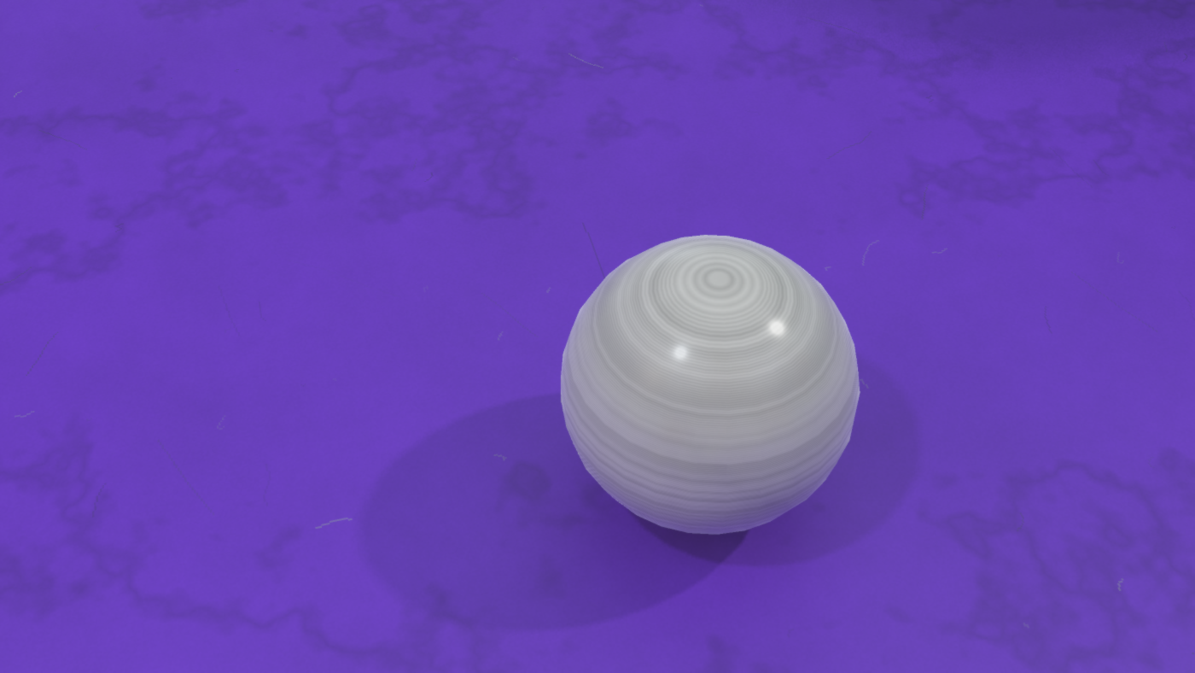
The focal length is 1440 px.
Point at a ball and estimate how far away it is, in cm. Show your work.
Pixel: (709, 384)
Opposite edges: (577, 451), (842, 318)
Size in pixels = √((842 - 577)² + (451 - 318)²) = 297 px
Real size ≈ 6.4 cm
Distance = focal length × real size / size in pixels = 1440 × 6.4 / 297 = 31.0 cm
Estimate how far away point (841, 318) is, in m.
0.314
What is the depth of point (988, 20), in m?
0.479
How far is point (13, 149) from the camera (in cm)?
43.1
